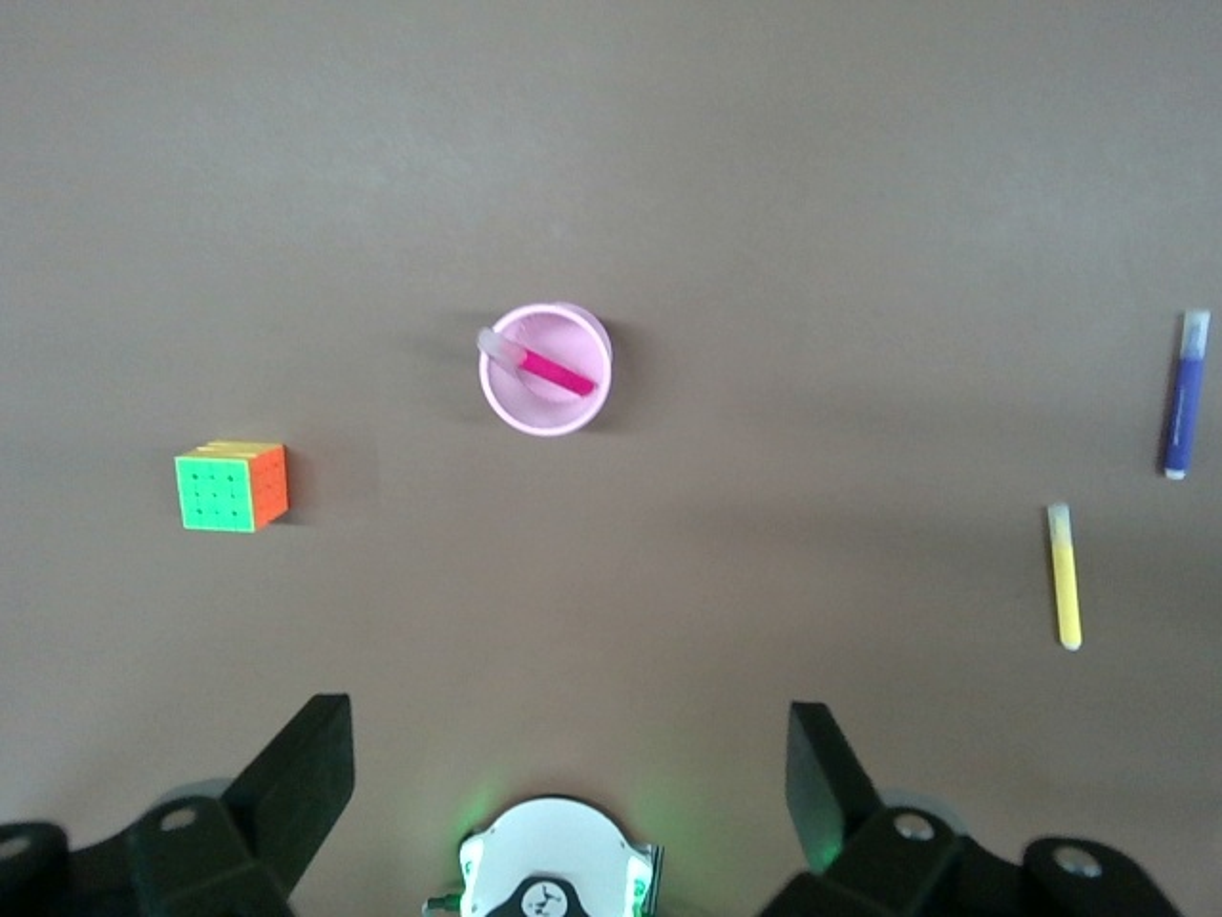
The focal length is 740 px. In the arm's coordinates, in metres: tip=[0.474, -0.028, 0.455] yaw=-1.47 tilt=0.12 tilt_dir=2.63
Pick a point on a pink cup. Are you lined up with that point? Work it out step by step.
Pink cup: at (541, 409)
Where the gripper would land: (643, 437)
Error right in the picture: about -0.076 m
Error up in the picture: about 0.030 m
Picture right, in the arm's axes = (cos(yaw), sin(yaw)) = (cos(-1.47), sin(-1.47)) = (0.101, -0.995)
Picture up, in the arm's axes = (-sin(yaw), cos(yaw)) = (0.995, 0.101)
Move = error right * picture right + error up * picture up = -0.076 * (0.101, -0.995) + 0.030 * (0.995, 0.101) = (0.022, 0.079) m
Target = tip + move = (0.474, -0.028) + (0.022, 0.079) = (0.496, 0.051) m
Length of the move = sqrt(0.022^2 + 0.079^2) = 0.082 m
Lined up (within 0.02 m)? 0.082 >= 0.02, so no
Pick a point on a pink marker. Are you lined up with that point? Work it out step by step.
Pink marker: at (503, 352)
Where the gripper would land: (643, 437)
Error right in the picture: about -0.090 m
Error up in the picture: about 0.075 m
Picture right, in the arm's axes = (cos(yaw), sin(yaw)) = (cos(-1.47), sin(-1.47)) = (0.101, -0.995)
Picture up, in the arm's axes = (-sin(yaw), cos(yaw)) = (0.995, 0.101)
Move = error right * picture right + error up * picture up = -0.090 * (0.101, -0.995) + 0.075 * (0.995, 0.101) = (0.066, 0.097) m
Target = tip + move = (0.474, -0.028) + (0.066, 0.097) = (0.540, 0.069) m
Length of the move = sqrt(0.066^2 + 0.097^2) = 0.117 m
Lined up (within 0.02 m)? 0.117 >= 0.02, so no
